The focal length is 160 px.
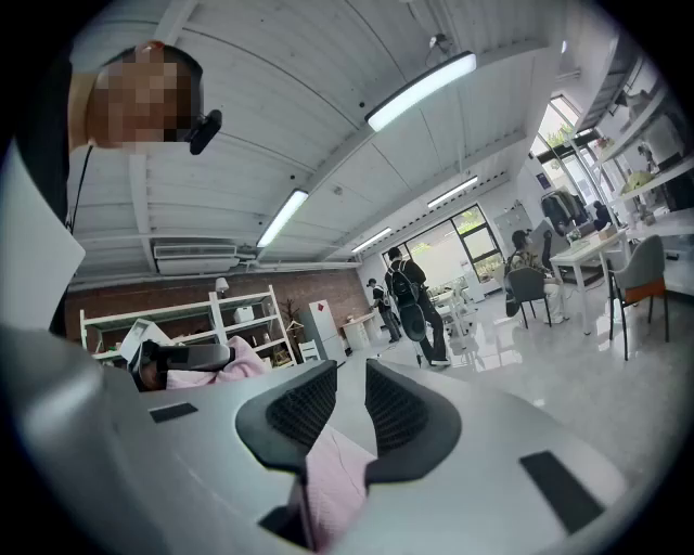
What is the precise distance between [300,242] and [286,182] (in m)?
1.864

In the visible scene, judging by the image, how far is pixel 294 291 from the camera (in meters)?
4.204

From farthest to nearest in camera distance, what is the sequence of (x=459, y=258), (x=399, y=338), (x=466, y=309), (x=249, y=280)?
(x=459, y=258) > (x=399, y=338) > (x=249, y=280) > (x=466, y=309)

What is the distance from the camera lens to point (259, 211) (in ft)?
7.533

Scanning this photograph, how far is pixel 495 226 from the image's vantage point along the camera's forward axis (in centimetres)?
373.6

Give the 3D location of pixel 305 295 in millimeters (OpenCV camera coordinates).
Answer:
(-1253, 411, 4426)

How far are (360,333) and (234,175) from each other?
446.6cm

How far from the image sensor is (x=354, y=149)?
1.583 m

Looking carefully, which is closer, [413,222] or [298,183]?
[298,183]

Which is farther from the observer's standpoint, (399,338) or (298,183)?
(399,338)

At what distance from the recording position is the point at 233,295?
2.992 meters

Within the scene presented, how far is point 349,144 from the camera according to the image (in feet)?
5.319

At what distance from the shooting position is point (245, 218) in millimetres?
2282

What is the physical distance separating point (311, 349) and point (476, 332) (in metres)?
2.913

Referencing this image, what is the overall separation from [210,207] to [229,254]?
946mm

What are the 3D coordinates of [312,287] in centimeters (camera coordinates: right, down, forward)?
(-111.0, 21.3, 474.6)

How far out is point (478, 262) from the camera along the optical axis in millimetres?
4313
